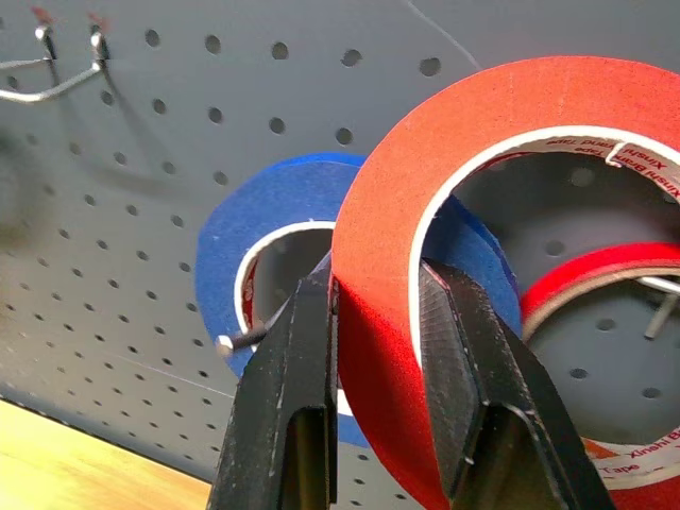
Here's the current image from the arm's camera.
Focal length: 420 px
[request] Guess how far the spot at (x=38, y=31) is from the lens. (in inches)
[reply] 6.0 in
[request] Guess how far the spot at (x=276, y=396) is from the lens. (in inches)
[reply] 2.5 in
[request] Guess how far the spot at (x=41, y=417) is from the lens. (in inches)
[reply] 12.9 in
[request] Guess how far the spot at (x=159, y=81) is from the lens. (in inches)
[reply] 5.8 in
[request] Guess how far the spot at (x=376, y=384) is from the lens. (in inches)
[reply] 3.4 in
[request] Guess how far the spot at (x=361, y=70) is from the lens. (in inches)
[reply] 4.9 in
